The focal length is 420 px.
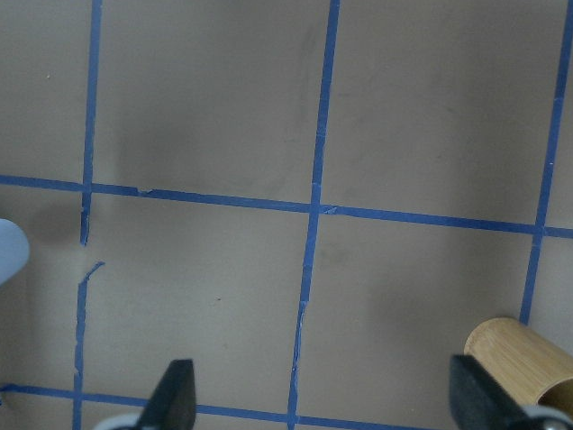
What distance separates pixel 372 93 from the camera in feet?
1.408

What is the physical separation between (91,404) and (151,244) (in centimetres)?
20.1

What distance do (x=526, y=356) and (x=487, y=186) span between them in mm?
169

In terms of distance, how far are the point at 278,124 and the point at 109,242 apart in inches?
8.80

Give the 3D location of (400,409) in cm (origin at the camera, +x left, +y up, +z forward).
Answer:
(-12.7, -21.7, 46.6)

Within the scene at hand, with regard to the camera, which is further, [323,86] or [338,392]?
[338,392]

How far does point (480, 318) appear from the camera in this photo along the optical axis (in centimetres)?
45.2

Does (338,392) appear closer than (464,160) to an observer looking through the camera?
No

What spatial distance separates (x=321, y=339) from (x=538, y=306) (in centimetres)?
23.6

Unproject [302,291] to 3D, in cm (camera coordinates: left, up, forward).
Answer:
(-1.7, -8.3, 45.5)

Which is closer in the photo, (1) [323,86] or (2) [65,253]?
(1) [323,86]

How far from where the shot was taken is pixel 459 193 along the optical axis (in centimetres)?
43.7

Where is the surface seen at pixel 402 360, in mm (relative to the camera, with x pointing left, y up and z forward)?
(-127, -159, 460)

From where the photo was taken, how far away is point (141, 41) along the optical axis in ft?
1.416

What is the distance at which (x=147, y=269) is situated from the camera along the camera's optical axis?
0.459 m

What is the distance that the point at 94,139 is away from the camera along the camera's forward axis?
44.5 centimetres

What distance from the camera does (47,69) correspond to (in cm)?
43.9

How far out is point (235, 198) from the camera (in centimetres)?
44.7

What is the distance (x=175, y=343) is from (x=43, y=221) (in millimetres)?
196

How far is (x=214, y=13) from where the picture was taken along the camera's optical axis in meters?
0.426

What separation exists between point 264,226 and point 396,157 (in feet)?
0.515
